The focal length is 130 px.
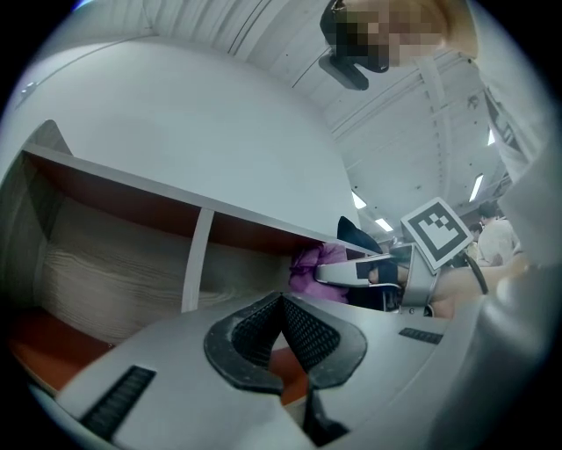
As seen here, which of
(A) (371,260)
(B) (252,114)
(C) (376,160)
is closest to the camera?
(A) (371,260)

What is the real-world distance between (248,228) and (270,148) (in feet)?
1.163

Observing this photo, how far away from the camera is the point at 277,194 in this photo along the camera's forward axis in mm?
348

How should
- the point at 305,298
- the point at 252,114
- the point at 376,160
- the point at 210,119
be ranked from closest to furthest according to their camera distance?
1. the point at 305,298
2. the point at 210,119
3. the point at 252,114
4. the point at 376,160

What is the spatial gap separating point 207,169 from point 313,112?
3.662ft

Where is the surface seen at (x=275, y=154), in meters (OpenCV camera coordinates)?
(-0.015, -0.232, 0.397)

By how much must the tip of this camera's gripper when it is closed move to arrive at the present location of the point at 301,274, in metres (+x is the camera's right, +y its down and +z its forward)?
(0.024, 0.019, 0.078)

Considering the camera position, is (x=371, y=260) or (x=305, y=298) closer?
(x=305, y=298)

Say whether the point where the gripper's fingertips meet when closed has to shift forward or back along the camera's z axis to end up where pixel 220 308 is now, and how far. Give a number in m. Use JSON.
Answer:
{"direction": "back", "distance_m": 0.038}

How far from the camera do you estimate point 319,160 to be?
1.877 ft

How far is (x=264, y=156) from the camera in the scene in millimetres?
366

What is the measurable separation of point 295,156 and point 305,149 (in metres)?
0.113

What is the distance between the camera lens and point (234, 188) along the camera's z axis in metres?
0.278

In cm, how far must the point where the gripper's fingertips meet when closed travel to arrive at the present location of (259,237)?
8.7

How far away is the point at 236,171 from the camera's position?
0.294 meters

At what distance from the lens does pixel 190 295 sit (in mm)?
80

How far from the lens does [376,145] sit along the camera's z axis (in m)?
1.404

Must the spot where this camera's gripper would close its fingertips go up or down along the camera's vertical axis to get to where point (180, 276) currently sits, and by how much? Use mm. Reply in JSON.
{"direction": "down", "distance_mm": 26}

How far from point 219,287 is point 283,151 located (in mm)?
446

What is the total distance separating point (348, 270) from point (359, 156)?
6.927 feet

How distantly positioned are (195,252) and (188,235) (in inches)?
4.72

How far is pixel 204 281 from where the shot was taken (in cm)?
19.3

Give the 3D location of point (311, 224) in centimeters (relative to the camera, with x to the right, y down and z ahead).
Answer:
(9.3, -0.4, 38.6)

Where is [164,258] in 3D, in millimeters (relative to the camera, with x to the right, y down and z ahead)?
(-180, 52, 166)

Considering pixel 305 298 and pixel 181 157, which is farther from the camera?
pixel 181 157

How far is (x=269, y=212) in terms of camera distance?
312mm

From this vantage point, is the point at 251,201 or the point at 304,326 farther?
the point at 251,201
